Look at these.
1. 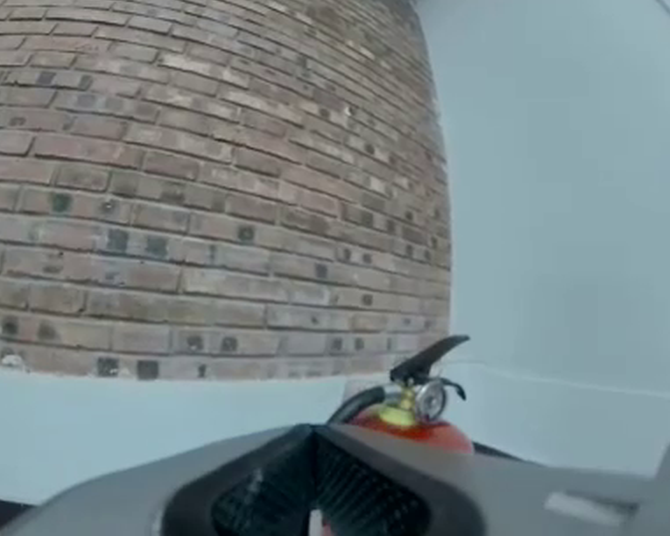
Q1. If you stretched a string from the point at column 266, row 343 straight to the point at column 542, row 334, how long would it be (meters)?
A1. 0.806 meters

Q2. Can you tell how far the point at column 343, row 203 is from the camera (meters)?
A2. 0.711 meters

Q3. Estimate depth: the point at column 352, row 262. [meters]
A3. 0.705 meters

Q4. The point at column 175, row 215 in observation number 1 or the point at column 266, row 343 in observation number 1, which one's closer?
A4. the point at column 175, row 215 in observation number 1

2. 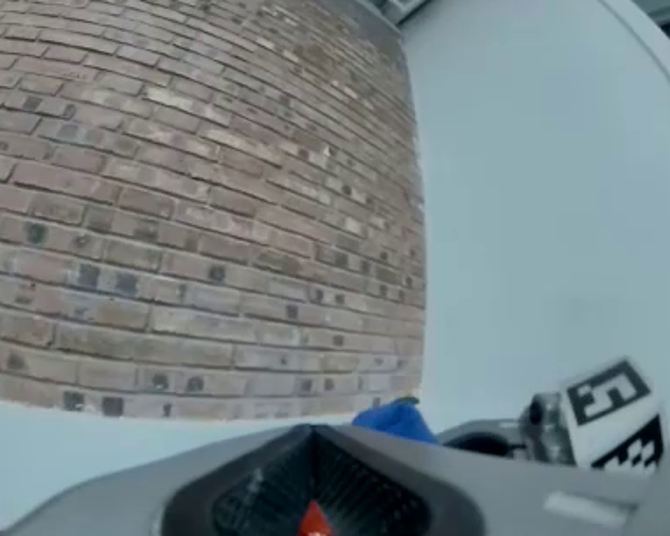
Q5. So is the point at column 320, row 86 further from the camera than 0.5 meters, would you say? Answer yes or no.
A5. yes

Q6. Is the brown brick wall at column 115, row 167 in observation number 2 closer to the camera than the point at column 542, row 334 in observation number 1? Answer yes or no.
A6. yes

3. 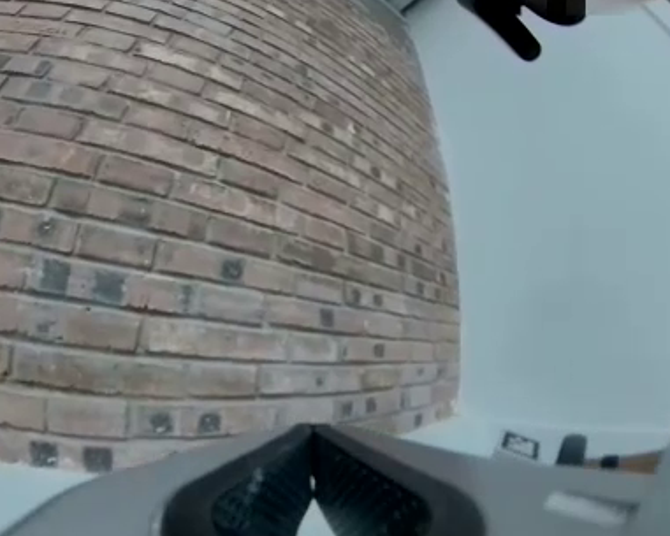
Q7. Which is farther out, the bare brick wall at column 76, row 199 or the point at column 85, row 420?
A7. the bare brick wall at column 76, row 199

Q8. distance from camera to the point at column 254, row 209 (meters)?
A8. 0.449 meters

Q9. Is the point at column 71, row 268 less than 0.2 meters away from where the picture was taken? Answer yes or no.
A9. no

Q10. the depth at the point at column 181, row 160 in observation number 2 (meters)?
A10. 0.518 meters

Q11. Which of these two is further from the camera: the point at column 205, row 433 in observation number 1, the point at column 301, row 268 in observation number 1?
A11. the point at column 301, row 268 in observation number 1

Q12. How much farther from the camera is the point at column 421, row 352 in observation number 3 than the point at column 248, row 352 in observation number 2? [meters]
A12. 0.147 meters

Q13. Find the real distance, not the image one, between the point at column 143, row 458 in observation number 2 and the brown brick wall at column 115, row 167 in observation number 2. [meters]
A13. 0.587 meters

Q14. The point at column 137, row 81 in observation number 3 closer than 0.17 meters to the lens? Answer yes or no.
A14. no

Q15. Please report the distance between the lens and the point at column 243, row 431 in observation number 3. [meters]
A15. 0.350 meters

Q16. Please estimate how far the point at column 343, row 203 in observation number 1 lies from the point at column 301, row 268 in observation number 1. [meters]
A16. 0.225 meters

